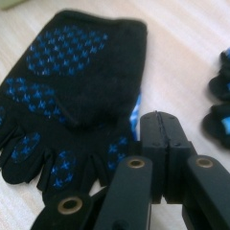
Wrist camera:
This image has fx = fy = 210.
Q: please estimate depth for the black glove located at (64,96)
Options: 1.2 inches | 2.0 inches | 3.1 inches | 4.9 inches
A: 4.9 inches
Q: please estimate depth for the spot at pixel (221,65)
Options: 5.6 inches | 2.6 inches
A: 5.6 inches
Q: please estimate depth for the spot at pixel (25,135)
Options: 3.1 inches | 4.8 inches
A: 4.8 inches
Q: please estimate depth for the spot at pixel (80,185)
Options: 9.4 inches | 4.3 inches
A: 4.3 inches
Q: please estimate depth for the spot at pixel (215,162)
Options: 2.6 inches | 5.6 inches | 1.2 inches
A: 2.6 inches
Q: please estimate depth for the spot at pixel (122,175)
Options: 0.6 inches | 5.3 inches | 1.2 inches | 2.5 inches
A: 2.5 inches
